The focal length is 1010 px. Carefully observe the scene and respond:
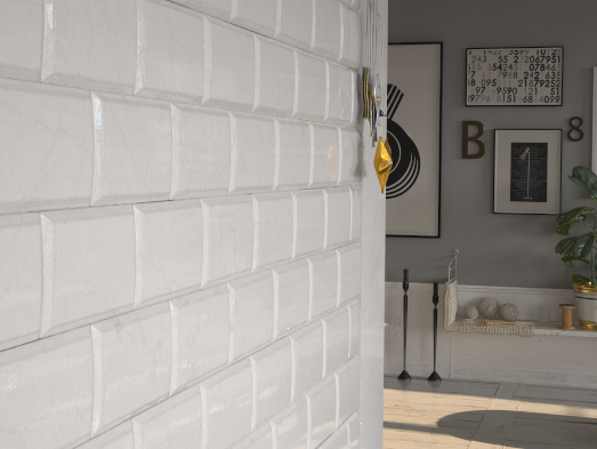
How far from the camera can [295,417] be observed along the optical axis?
172 cm

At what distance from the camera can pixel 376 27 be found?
2064 mm

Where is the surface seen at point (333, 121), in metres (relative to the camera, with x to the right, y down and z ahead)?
(0.07, -0.20, 1.92)

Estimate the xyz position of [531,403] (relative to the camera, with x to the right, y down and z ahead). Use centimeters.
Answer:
(132, 102, 574)

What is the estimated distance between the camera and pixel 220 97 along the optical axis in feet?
4.45

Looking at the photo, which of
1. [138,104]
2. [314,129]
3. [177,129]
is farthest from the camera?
[314,129]

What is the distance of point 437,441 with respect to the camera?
16.3ft

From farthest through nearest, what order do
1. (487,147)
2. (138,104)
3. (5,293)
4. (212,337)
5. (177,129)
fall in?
(487,147)
(212,337)
(177,129)
(138,104)
(5,293)

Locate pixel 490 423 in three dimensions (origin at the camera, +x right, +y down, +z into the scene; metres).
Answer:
(1.01, 1.04, 5.31)

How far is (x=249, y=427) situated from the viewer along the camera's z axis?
59.2 inches

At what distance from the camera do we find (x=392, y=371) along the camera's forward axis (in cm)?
651

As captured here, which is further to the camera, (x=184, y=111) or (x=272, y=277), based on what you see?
(x=272, y=277)

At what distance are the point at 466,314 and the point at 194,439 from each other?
5058 mm

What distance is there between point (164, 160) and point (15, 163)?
0.31 meters

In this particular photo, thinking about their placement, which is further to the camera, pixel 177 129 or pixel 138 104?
pixel 177 129

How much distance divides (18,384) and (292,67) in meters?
0.87

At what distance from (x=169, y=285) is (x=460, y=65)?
5.31 metres

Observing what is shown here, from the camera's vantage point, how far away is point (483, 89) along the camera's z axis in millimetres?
6226

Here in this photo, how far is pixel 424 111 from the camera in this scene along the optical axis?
6.34 meters

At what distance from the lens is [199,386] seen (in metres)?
1.33

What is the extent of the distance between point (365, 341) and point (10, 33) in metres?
1.44

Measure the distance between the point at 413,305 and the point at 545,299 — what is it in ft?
2.71

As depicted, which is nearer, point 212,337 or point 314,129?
point 212,337
